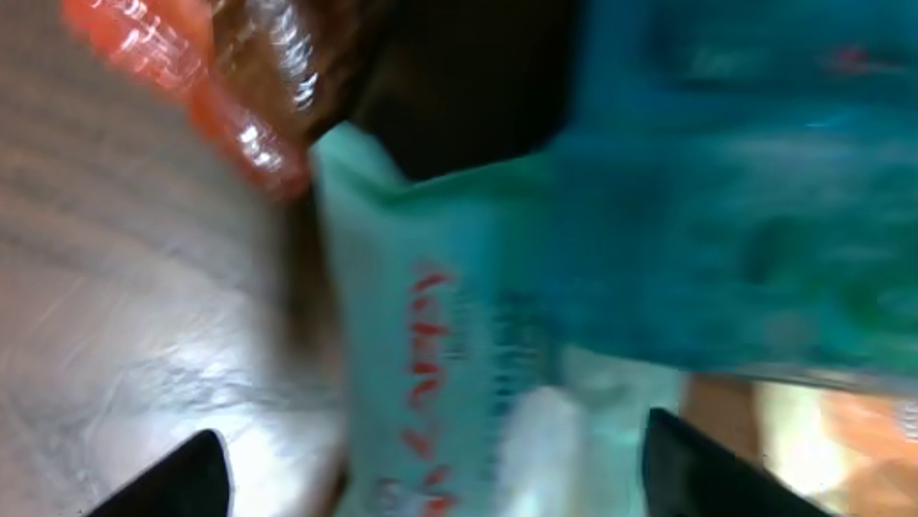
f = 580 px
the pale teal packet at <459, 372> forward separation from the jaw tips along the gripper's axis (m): 0.011
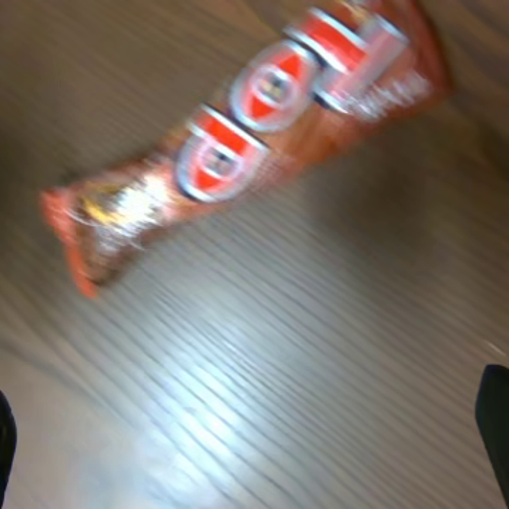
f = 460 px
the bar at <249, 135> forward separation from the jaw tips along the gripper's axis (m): 0.097
